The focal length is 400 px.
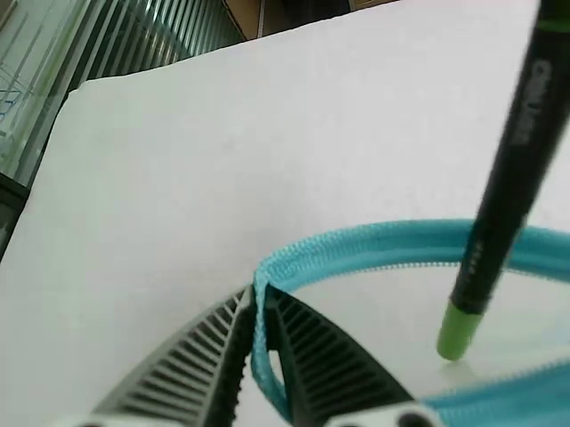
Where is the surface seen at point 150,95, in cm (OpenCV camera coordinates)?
(-14.3, -12.5, 42.7)

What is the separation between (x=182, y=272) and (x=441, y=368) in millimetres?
209

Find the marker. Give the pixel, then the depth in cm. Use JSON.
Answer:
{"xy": [508, 178], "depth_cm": 9.9}

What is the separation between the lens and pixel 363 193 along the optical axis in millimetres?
308

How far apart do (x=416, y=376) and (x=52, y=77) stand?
24.18 inches

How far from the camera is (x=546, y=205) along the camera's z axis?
26.3 cm

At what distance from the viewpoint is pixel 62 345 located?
13.88 inches

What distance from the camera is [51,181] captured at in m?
0.429

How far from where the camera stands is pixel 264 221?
13.00 inches

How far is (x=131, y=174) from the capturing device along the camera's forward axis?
0.396 meters

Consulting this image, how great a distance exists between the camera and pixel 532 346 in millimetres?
241

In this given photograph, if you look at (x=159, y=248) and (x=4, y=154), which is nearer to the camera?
(x=159, y=248)

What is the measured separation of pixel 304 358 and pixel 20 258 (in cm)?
41.4

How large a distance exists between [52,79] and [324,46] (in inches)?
17.06

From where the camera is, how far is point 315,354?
3.71 inches

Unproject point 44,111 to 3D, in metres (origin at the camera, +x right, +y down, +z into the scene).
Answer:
(-0.336, -0.143, 0.563)

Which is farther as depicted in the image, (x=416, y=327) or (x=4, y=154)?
(x=4, y=154)

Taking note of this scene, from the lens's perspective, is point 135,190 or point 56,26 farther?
point 56,26
